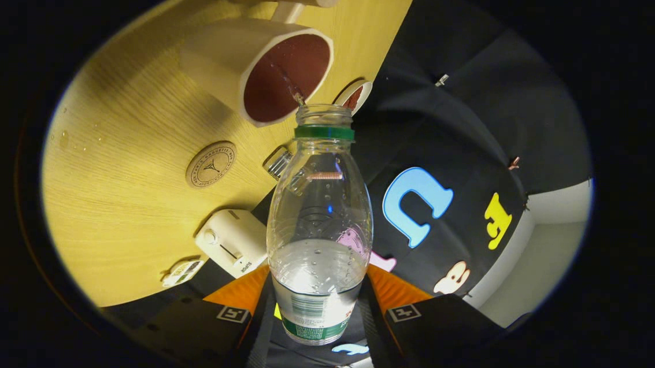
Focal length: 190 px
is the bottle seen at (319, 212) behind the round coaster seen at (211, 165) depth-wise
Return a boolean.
false

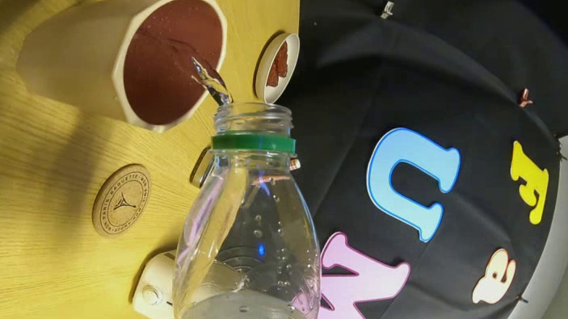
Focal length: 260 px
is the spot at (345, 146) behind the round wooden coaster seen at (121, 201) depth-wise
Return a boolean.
true

